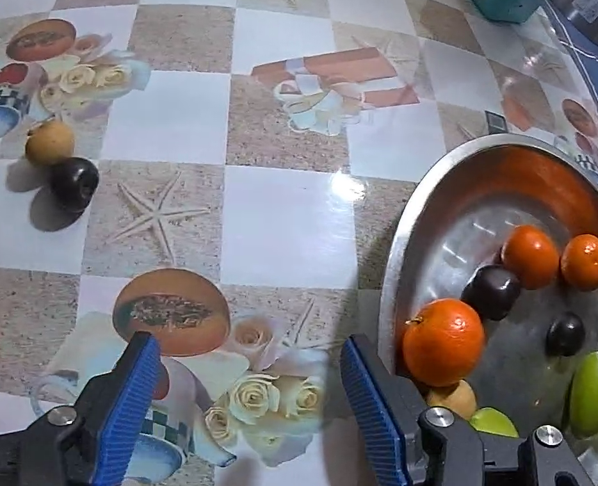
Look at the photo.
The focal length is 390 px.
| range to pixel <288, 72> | 0.22 m |
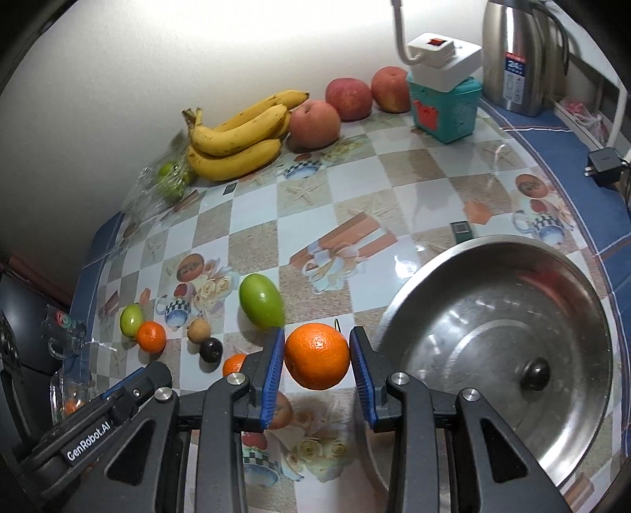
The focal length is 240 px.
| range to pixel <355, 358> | 0.10 m |
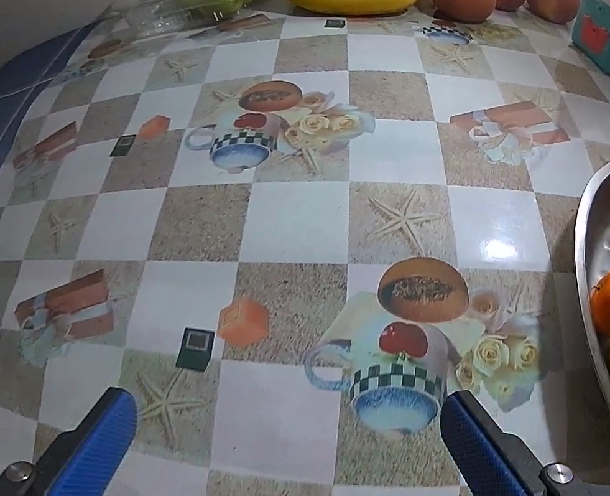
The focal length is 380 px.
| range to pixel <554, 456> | 0.15 m |
